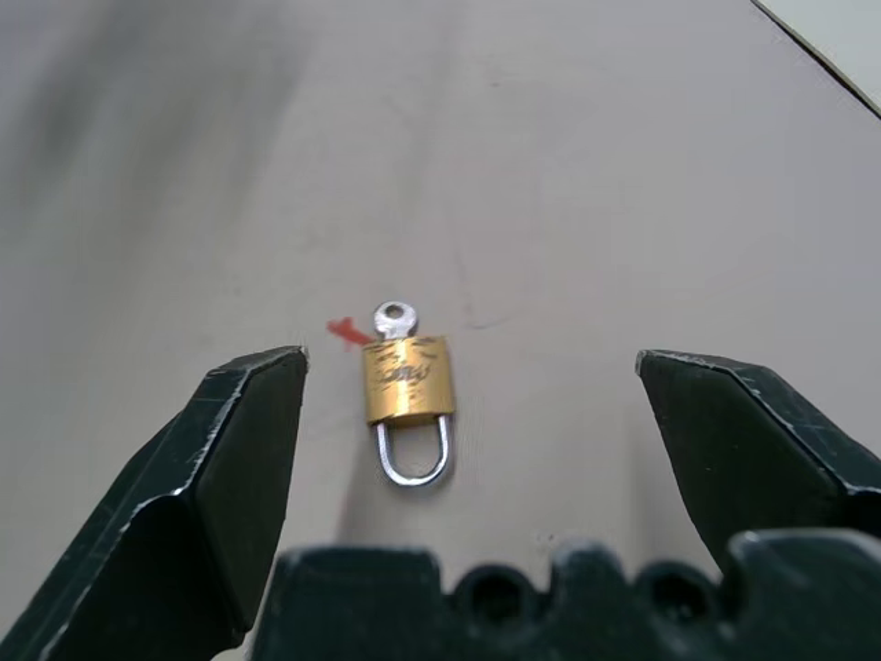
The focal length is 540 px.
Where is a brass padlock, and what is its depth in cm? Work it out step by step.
Pixel: (408, 384)
Edge pixels: (366, 396), (451, 390)
Span in the image = sqrt((451 - 366)^2 + (396 - 390)^2) = 85 px
Real span: about 2.2 cm
Depth = focal length * real span / span in the image = 540 * 2.2 / 85 = 14.0 cm
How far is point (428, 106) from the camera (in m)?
0.197
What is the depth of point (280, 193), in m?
0.177
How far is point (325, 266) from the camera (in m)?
0.163
